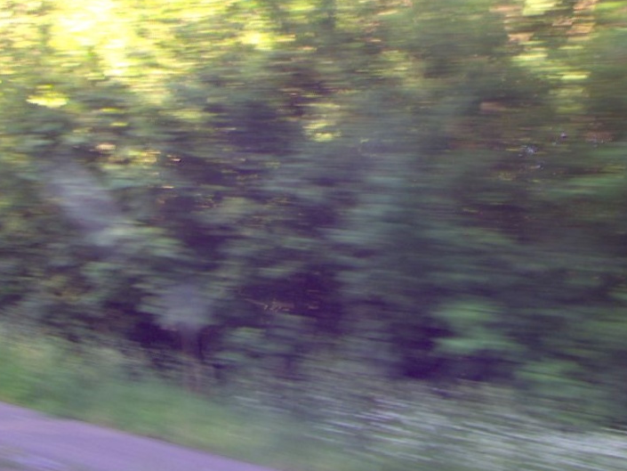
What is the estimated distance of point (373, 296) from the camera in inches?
466

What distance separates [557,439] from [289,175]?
194 inches

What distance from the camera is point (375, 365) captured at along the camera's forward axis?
36.1 feet

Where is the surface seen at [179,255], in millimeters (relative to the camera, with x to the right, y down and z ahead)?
(-2026, 301, 13234)

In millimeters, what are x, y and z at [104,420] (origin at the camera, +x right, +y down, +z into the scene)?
(-2584, 2202, 10634)

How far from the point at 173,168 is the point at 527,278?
510 cm

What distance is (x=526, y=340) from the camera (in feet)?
32.1

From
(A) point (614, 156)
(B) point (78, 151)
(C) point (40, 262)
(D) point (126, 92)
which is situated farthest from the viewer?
(C) point (40, 262)

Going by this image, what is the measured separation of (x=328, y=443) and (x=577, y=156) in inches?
170

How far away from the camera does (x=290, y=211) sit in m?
11.8

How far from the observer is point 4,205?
15098mm

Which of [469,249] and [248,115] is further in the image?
[248,115]

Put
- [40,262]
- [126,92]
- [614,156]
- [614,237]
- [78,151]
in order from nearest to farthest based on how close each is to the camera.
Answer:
[614,156], [614,237], [126,92], [78,151], [40,262]

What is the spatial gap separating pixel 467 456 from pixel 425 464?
0.53 meters

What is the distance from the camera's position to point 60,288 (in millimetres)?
15368

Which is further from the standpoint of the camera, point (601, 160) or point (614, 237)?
point (614, 237)

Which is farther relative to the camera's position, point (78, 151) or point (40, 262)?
point (40, 262)

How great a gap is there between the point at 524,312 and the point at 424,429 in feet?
5.94

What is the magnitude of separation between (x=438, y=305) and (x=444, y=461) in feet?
6.71

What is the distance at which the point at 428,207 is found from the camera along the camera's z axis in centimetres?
1113

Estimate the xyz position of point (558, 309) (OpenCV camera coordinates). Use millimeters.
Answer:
(2744, 804, 9876)

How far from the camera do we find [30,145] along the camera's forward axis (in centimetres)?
1287

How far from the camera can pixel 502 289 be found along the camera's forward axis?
987 centimetres
